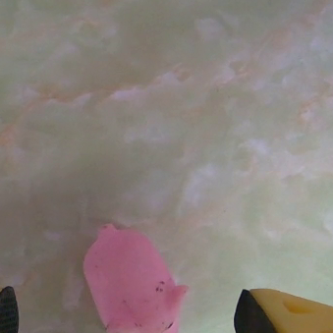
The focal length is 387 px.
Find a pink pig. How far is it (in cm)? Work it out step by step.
Pixel: (133, 290)
Edges: (98, 313), (163, 262)
Size in the image = √((163 - 98)² + (313 - 262)²) = 83 px
Physical size ≈ 3.0 cm
Depth = focal length × physical size / size in the image = 387 × 3.0 / 83 = 14.0 cm
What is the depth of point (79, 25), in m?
0.193
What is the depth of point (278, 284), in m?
0.168
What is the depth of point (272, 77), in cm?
19.6
